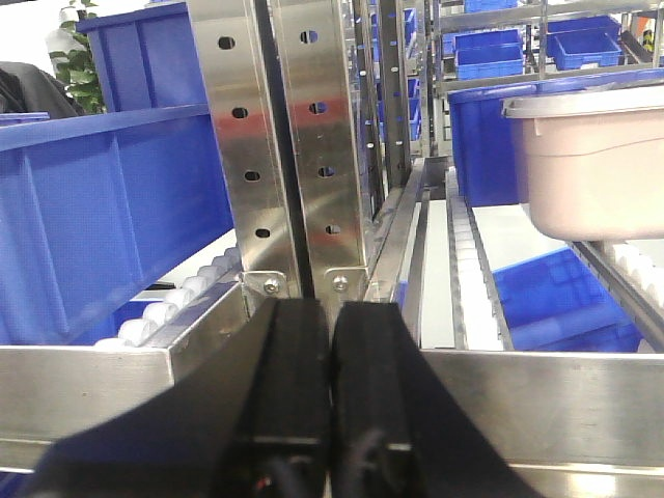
1. How far back is pixel (300,285) relative to pixel (22,159), as seen by the camera? Report lengths in inches.
3.4
2. Compute the depth of the perforated posts at (281,145) in camera coordinates. Report lengths in inches.
15.2
3. From this vantage point, how far off is pixel (453,247)? Report lengths in inches.
21.1
4. Give the depth of pixel (529,104) relative to the camera. Report lengths in inches.
19.2
5. distance from the perforated posts at (281,145) to pixel (481,181)? Report lengths in inches.
17.4
6. Is pixel (255,423) at a shallower depth than pixel (481,181)?
yes
7. How far from pixel (529,104) is pixel (333,123)? Report lengths in inches.
9.0
